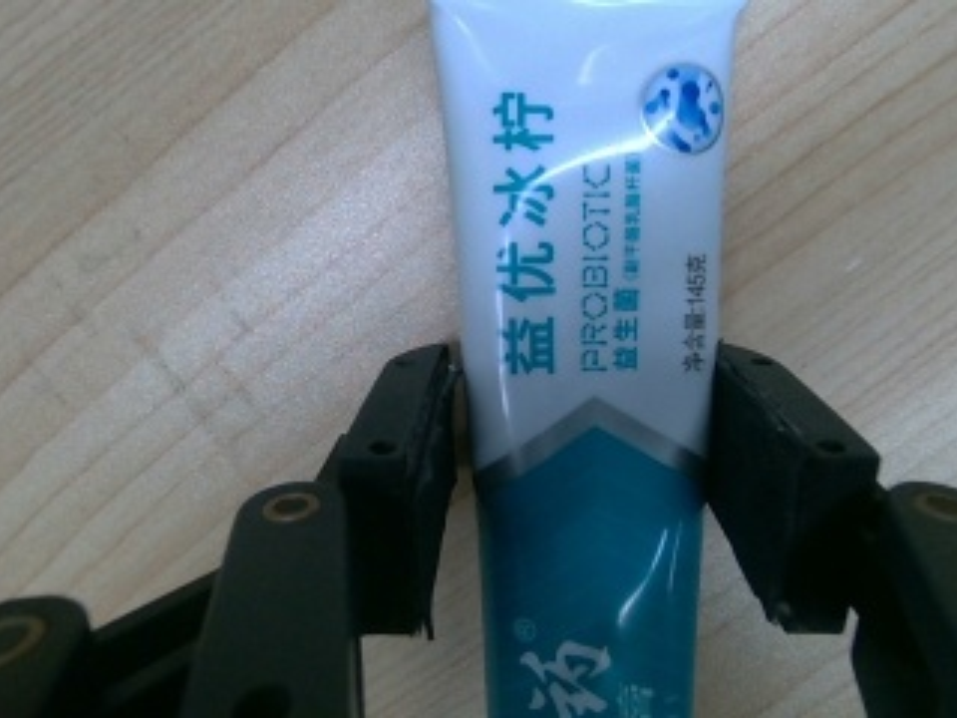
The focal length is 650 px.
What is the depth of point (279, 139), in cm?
10.4
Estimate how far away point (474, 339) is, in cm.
8.0
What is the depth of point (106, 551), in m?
0.118
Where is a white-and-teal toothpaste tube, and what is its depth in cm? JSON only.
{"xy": [584, 82], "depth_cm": 7.5}
